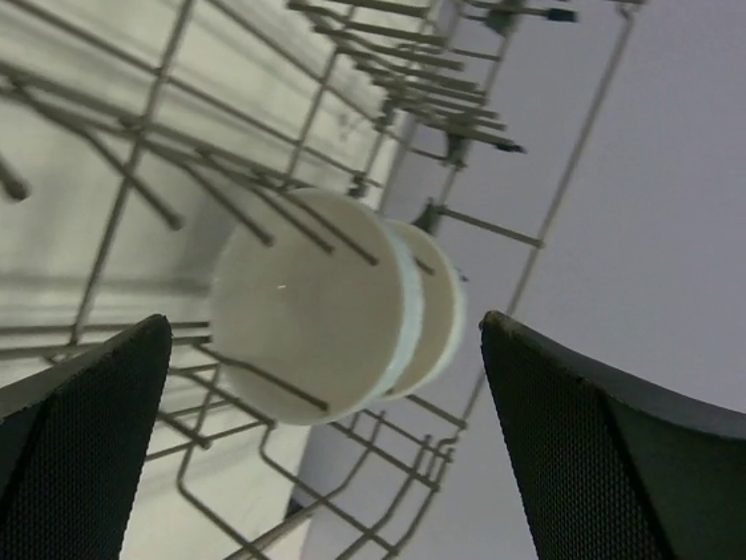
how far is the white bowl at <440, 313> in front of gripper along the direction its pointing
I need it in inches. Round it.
around 3 in
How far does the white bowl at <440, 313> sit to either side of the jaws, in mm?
66 mm to the right
